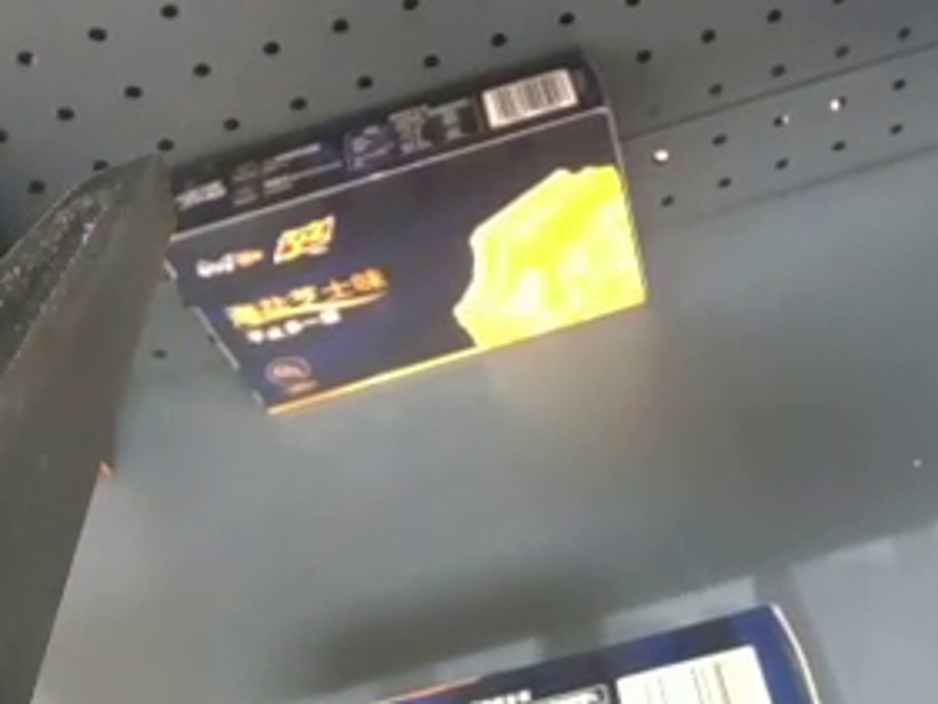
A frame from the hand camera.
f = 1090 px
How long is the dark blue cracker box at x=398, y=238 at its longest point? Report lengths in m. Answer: 0.165 meters.
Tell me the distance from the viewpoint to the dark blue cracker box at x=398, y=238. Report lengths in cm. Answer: 39.5 centimeters.
